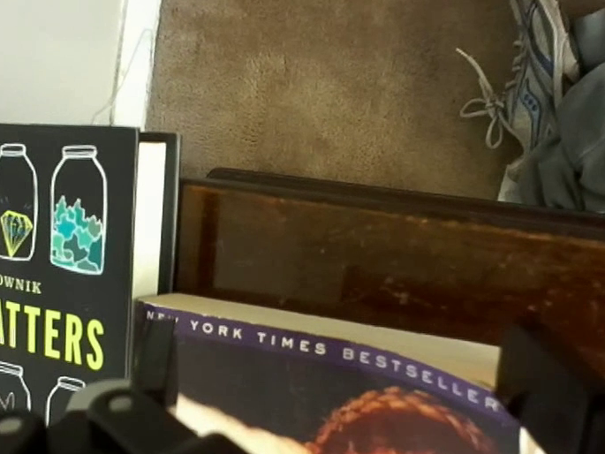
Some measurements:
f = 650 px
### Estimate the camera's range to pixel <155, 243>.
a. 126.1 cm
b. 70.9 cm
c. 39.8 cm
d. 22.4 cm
d.

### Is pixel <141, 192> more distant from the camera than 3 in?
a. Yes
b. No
a.

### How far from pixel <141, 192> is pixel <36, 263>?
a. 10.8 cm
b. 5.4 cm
b.

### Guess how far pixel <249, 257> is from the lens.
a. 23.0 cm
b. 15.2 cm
a.

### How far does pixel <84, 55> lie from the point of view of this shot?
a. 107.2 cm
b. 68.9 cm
a.

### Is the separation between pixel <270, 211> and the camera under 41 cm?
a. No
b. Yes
b.

